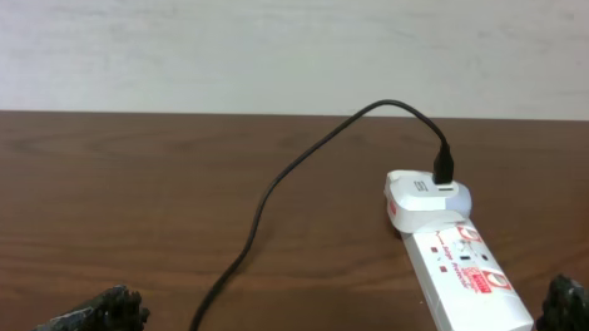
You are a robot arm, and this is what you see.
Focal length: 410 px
- Measure the straight-line distance from pixel (145,158) to pixel (31,276). Give it in cm. Roughly is fine. Use a full sentence.
- Measured point to point, pixel (145,158) and pixel (31,276) are 19 cm apart.
- How far apart are pixel (478,201) and pixel (431,77) in real space, point to point? Give it in cm. Roughly is fine. Use a full sentence.
- Measured in 3D, the distance from pixel (478,201) to pixel (431,77) is 24 cm.
- Depth reading at pixel (337,31)? Give it in cm. Roughly is fine. Use a full sentence.
- Seen from the camera, pixel (337,31) lies at a depth of 56 cm.
- In this photo, does pixel (69,70) lie less than 100 cm from the point the shot was taken from?
- Yes
- Give me the difference in range between pixel (145,158) and pixel (478,201), the first being farther. Give it in cm. Roughly is fine. Use a full sentence.
- The extra depth of pixel (145,158) over pixel (478,201) is 7 cm.
